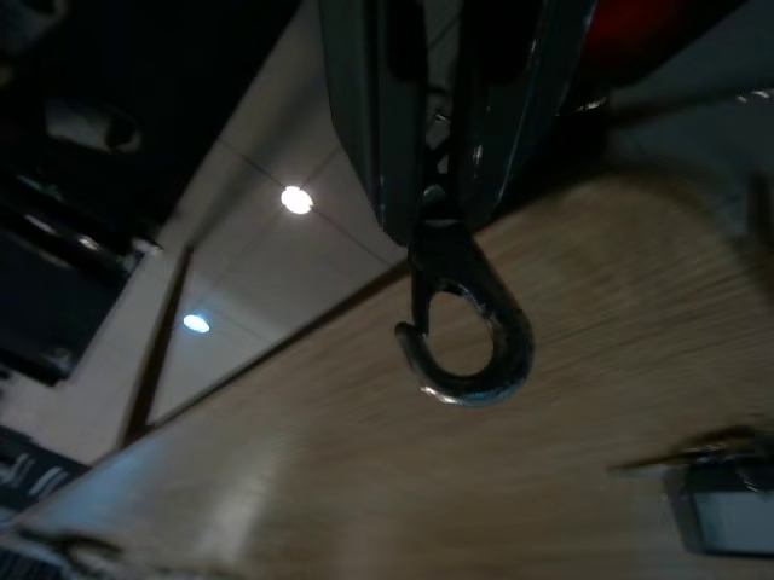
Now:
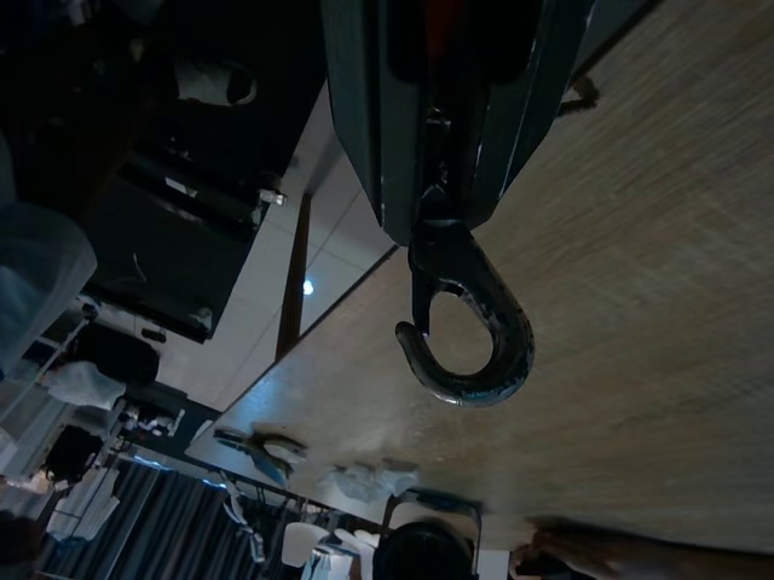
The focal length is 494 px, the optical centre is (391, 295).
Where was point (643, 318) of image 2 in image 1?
[424, 499]
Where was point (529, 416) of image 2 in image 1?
[346, 548]
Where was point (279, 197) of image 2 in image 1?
[155, 248]
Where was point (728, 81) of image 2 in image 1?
hidden
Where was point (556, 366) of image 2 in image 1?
[360, 519]
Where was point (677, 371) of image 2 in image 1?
[464, 534]
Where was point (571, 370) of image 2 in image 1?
[373, 523]
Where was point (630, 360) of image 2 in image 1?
[423, 523]
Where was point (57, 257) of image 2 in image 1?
out of view
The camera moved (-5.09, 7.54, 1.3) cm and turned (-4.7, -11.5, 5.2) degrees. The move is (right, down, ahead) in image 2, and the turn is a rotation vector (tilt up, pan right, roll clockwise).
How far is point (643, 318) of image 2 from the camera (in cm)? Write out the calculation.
In image 1: (424, 499)
Lens distortion: small
Corrected for the turn = (424, 499) rotated by (4.7, 11.5, -5.2) degrees = (541, 451)
Disparity in y = 451 - 318 = 133 px
Pixels from centre = 451 - 295 = 156 px
Depth = (focal length · move down - pixels from centre · move ahead) / disparity = (494 · 7.54 - 156 · 1.3) / 133 = (3724.76 - 202.8) / 133 = 3521.96 / 133 = 26.5 cm
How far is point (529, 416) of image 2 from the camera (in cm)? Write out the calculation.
In image 1: (346, 548)
Lens distortion: small
Corrected for the turn = (346, 548) rotated by (4.7, 11.5, -5.2) degrees = (466, 499)
Disparity in y = 499 - 416 = 83 px
Pixels from centre = 499 - 295 = 204 px
Depth = (focal length · move down - pixels from centre · move ahead) / disparity = (494 · 7.54 - 204 · 1.3) / 83 = (3724.76 - 265.2) / 83 = 3459.56 / 83 = 41.7 cm
